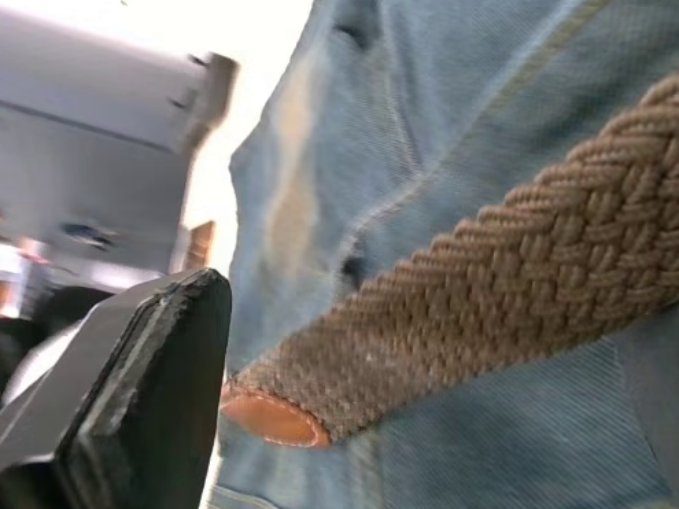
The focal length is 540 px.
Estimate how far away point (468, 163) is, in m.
0.16
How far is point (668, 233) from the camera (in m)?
0.07
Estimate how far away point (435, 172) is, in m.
0.17
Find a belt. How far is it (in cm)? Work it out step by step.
Pixel: (563, 277)
Edges: (521, 185), (619, 326)
Size in pixels = sqrt((619 - 521)^2 + (326 - 185)^2) = 172 px
Actual size: about 2.7 cm
Distance = focal length * actual size / size in pixels = 540 * 2.7 / 172 = 8.5 cm
